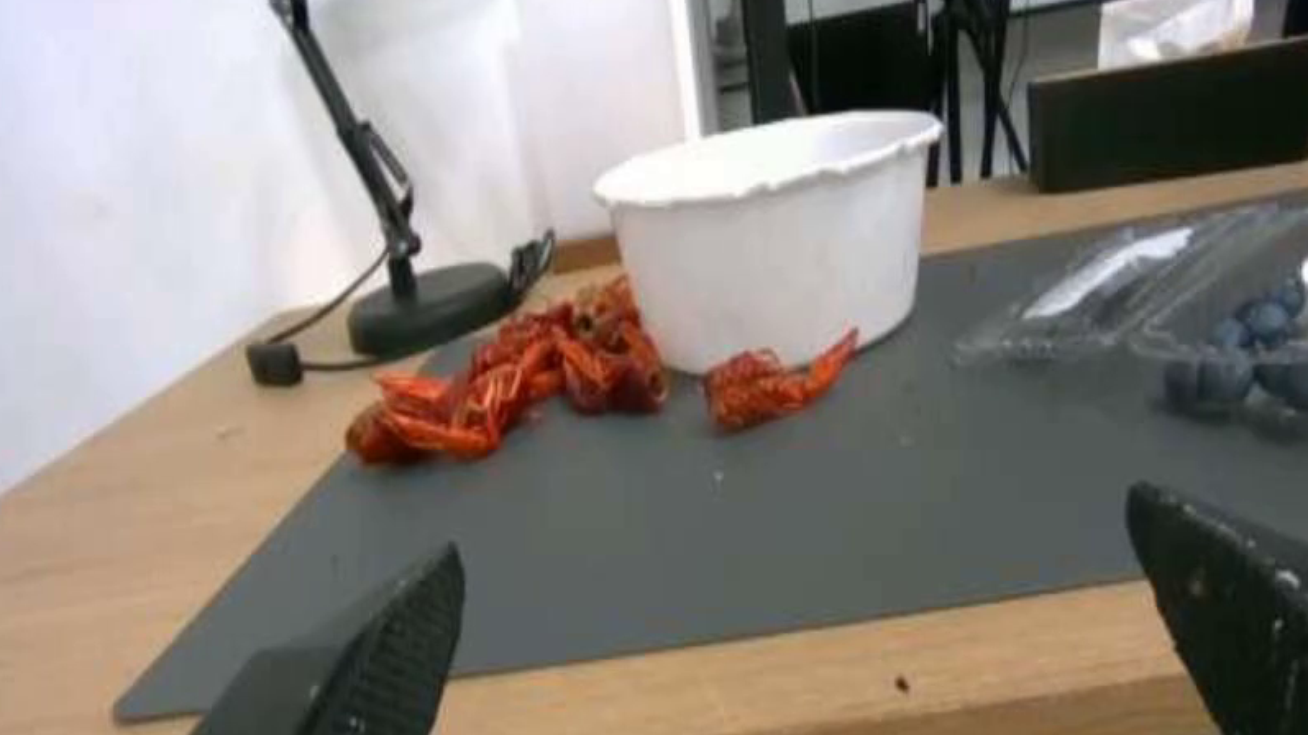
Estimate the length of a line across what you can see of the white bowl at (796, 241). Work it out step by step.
Real size ~ 18.0 cm
Opposite edges: (630, 278), (922, 214)
Apparent size = sqrt((922 - 630)**2 + (278 - 214)**2) = 299 px
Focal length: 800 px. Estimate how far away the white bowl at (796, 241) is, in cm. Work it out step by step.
Depth = focal length * real size / apparent size = 800 * 18.0 / 299 = 48.2 cm
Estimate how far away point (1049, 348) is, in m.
0.406
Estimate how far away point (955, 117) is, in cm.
208.7
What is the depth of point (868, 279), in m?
0.471
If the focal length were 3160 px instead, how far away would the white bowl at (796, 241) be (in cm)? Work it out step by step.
Depth = focal length * real size / apparent size = 3160 * 18.0 / 299 = 190.2 cm
